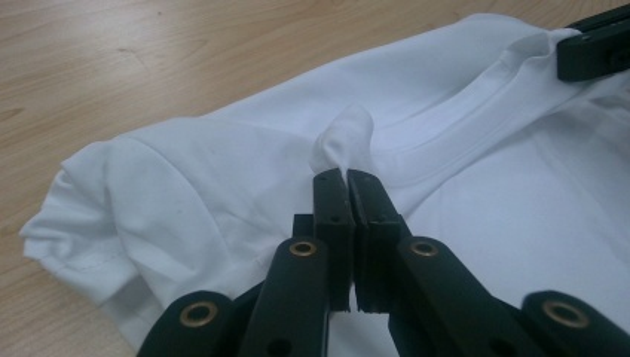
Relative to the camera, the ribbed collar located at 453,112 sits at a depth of 6.9 in.
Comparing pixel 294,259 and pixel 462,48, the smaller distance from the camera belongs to pixel 294,259.
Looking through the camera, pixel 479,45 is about 7.1 in away.
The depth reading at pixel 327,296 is 2.5 in.
